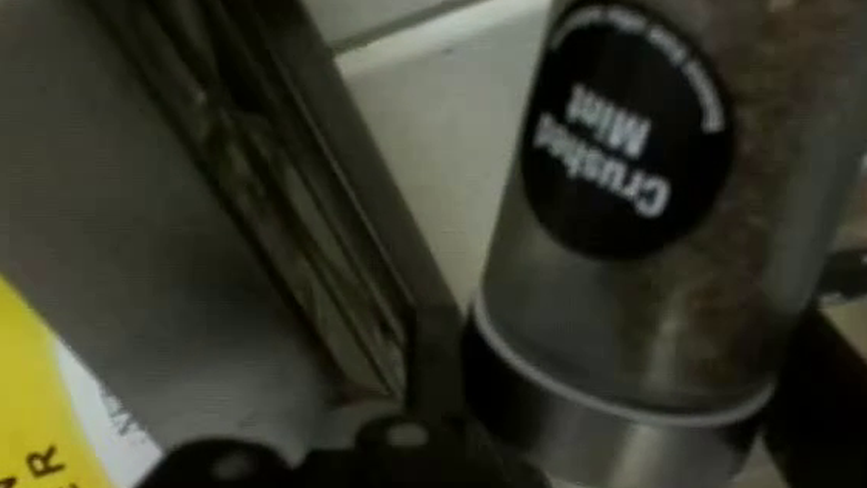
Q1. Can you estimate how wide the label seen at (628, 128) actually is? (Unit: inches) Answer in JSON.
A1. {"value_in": 1.0}

